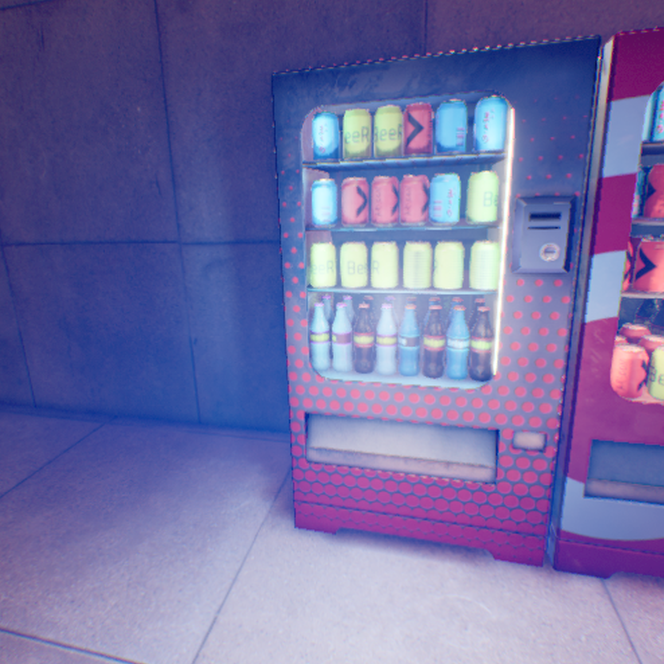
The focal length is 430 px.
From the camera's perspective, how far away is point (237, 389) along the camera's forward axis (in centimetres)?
300

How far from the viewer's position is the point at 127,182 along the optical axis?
271 centimetres

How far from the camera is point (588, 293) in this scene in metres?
1.58

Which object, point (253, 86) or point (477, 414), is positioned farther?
point (253, 86)

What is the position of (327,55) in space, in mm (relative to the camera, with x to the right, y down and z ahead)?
(-30, -1509, 2256)

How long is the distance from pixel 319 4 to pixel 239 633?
2.93 metres

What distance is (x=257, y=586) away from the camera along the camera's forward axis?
72.8 inches

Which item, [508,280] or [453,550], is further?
[453,550]

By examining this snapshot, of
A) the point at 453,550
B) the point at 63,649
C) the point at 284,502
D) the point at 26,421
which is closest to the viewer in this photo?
the point at 63,649

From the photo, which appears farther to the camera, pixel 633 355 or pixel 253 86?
pixel 253 86

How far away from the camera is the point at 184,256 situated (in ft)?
9.12

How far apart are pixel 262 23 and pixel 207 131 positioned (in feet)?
2.16

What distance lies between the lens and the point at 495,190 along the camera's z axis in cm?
169

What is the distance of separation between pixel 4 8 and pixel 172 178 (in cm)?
153

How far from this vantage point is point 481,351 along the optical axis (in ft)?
6.18

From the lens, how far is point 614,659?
1587 mm

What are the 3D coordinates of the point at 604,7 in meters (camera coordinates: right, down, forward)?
(1.26, -1.52, 1.98)

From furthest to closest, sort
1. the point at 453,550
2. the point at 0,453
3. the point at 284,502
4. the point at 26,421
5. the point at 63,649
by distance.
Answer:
the point at 26,421 > the point at 0,453 > the point at 284,502 > the point at 453,550 > the point at 63,649

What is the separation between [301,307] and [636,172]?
127cm

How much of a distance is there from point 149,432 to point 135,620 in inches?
59.1

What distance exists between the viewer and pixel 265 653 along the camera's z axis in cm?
159

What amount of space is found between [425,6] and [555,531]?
99.4 inches

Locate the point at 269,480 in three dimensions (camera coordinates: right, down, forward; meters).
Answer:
(-0.37, 0.85, 2.52)
